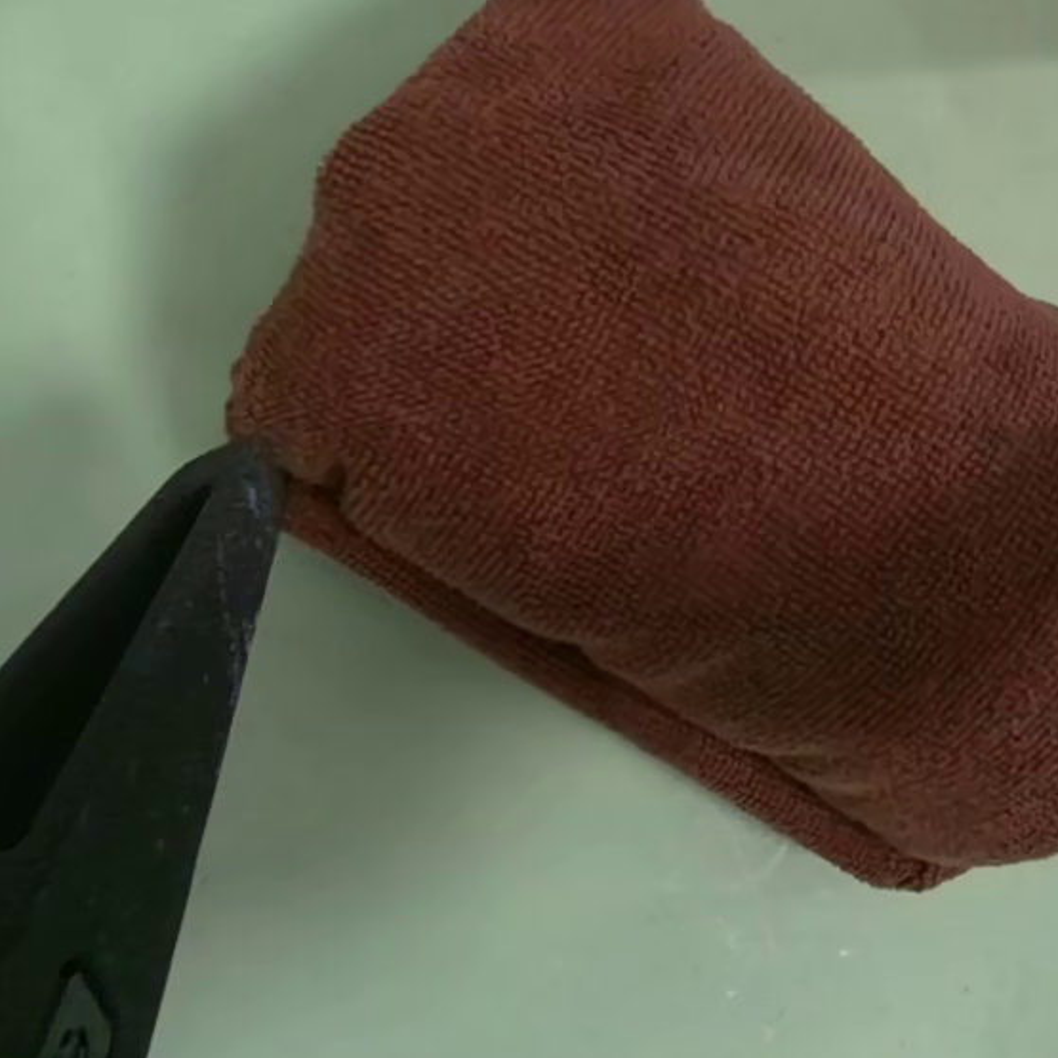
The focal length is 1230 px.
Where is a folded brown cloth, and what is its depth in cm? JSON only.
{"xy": [736, 487], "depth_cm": 13.6}
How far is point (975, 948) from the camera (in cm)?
20.1
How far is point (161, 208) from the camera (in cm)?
17.4
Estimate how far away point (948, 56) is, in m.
0.21
